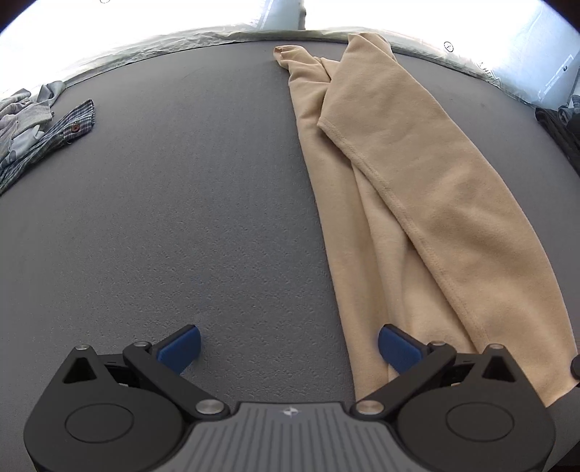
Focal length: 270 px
Which is nearer in depth, the grey table at (181, 203) or pixel (483, 369)?
Answer: Pixel (483, 369)
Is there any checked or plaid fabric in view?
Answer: Yes, there is a piece of checked fabric at the left.
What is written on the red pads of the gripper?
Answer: The gripper's pads are blue, not red.
Guess how far pixel (438, 224) is from the lens. Give it in centimetres. Roughly is fine. Spell it out.
Answer: Sixteen centimetres
For my depth test, please say which of pixel (127, 186) and pixel (181, 288) is the farther object.
Answer: Pixel (127, 186)
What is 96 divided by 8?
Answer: It is 12.
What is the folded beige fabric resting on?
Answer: The folded beige fabric is on the dark grey surface.
